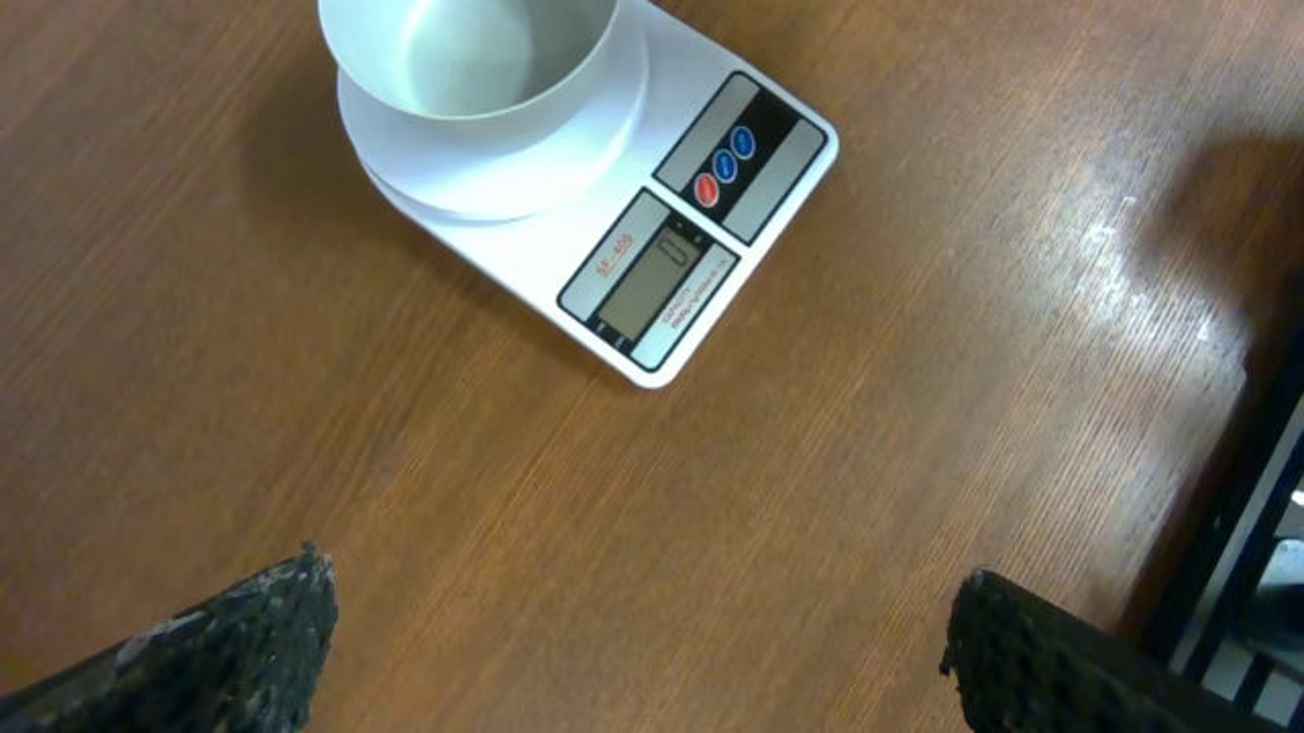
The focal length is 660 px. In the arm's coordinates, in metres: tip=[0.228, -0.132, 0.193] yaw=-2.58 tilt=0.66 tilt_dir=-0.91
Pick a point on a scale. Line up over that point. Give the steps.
Scale: at (618, 216)
Where the gripper would land: (685, 536)
Offset right in the picture: about -0.030 m
Offset up in the picture: about 0.142 m
Picture right, in the arm's axes = (cos(yaw), sin(yaw)) = (cos(-2.58), sin(-2.58)) = (-0.846, -0.533)
Picture up, in the arm's axes = (-sin(yaw), cos(yaw)) = (0.533, -0.846)
Move = offset right * picture right + offset up * picture up = -0.030 * (-0.846, -0.533) + 0.142 * (0.533, -0.846) = (0.101, -0.104) m
Target = tip + move = (0.228, -0.132) + (0.101, -0.104) = (0.329, -0.236) m
Distance to move = sqrt(0.101^2 + (-0.104)^2) = 0.145 m
Lined up before moving (within 0.02 m)? 0.145 >= 0.02, so no
